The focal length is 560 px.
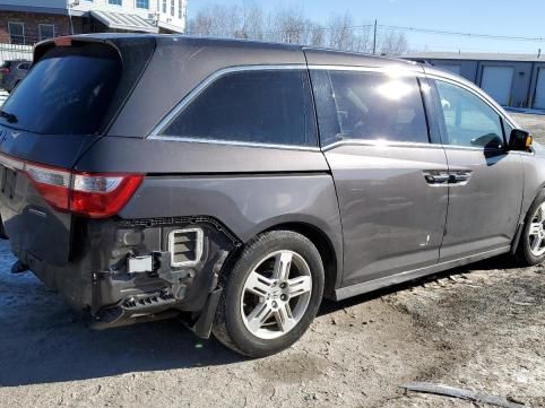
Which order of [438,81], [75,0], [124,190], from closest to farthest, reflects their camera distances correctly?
[124,190] → [438,81] → [75,0]

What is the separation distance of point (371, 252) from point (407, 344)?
675 mm

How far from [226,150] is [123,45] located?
790mm

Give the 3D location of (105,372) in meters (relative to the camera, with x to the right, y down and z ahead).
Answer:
(-0.98, 1.00, 3.35)

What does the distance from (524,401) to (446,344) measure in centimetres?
76

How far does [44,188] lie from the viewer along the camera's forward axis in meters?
3.01

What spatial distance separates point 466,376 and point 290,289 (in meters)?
1.21

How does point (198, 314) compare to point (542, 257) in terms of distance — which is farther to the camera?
point (542, 257)

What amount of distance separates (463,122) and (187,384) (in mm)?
3065

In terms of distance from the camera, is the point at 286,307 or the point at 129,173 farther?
the point at 286,307

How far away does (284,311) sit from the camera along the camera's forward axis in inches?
140

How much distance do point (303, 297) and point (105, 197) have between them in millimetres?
1471

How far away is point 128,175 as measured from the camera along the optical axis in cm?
283

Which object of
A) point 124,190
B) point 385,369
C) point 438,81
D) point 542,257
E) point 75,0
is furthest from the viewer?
point 75,0

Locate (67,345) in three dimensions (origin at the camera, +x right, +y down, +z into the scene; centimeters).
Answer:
(-131, 90, 363)

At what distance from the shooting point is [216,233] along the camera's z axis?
123 inches

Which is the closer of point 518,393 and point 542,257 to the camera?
point 518,393

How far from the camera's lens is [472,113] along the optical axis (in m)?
4.77

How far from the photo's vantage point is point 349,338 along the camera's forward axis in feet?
12.7

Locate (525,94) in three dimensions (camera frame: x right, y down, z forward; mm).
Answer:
(19931, -8651, 43542)

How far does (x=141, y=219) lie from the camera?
289 cm

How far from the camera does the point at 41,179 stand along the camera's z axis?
119 inches

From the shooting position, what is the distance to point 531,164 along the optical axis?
514 cm
